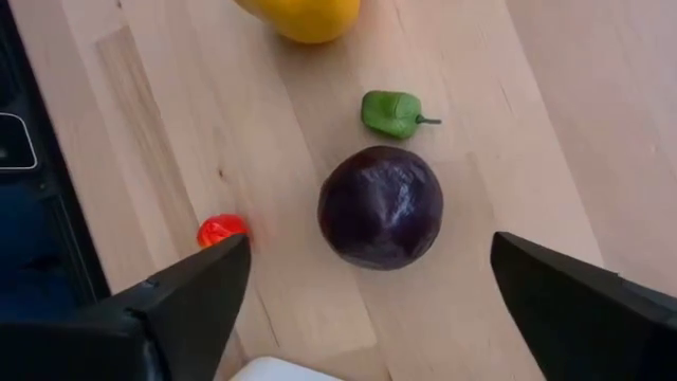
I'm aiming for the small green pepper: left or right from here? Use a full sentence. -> In this image, the small green pepper sits on the gripper's right.
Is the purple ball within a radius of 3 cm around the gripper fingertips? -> no
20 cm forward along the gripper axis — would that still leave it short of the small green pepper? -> no
